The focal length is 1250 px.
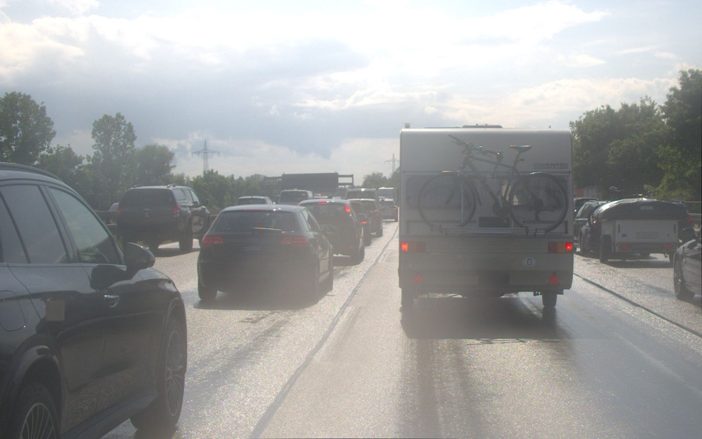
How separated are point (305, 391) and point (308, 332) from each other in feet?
13.9

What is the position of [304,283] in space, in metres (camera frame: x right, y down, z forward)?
(-0.63, 0.96, 17.69)

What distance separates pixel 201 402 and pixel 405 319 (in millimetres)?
6350

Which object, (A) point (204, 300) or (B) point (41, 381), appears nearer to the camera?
(B) point (41, 381)

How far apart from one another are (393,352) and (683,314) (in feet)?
17.7

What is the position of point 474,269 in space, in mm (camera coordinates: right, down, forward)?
(1493, 644, 14883)

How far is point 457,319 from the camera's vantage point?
15192 millimetres

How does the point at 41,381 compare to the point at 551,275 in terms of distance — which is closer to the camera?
the point at 41,381

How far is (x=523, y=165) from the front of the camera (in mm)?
15204

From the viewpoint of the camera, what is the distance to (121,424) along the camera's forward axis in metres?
6.61

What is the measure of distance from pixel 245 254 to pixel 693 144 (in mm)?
57033

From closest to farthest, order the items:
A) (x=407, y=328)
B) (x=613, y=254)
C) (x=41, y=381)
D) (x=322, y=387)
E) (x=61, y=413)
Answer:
(x=41, y=381), (x=61, y=413), (x=322, y=387), (x=407, y=328), (x=613, y=254)

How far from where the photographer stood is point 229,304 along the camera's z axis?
17.7 metres

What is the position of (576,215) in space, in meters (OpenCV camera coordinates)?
(2.69, 0.01, 14.78)

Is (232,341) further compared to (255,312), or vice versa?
(255,312)

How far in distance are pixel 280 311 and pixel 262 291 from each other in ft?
3.74

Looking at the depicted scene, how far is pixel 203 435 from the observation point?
317 inches

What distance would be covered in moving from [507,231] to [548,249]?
2.21 feet

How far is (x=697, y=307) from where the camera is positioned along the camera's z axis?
17317 millimetres

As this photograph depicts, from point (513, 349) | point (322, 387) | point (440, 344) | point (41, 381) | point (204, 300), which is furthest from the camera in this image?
point (204, 300)

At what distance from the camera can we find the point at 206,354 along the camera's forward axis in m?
12.1

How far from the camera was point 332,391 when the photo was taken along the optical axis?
32.2 feet

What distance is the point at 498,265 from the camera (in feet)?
49.8
